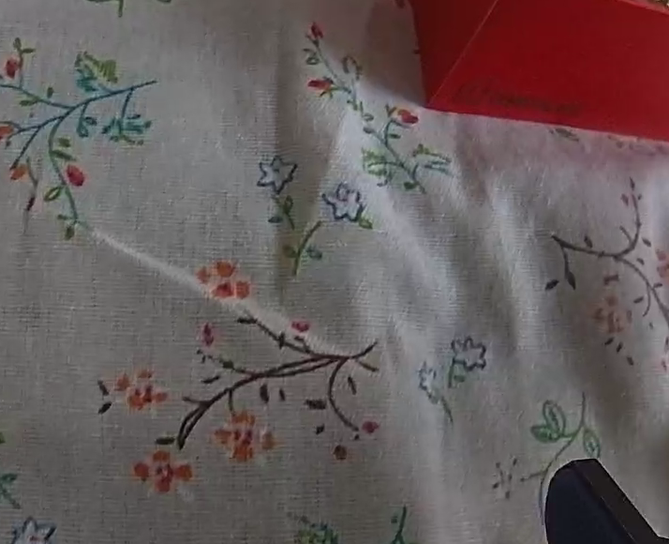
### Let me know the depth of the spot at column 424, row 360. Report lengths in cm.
The camera is 16.0cm from the spot at column 424, row 360.

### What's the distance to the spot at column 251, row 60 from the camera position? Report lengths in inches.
Around 6.8in.

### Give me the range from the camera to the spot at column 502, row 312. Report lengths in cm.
17.1cm from the camera.

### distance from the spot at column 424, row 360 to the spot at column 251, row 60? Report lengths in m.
My estimate is 0.088m.

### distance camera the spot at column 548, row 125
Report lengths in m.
About 0.197m.

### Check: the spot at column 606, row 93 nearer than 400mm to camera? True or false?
True

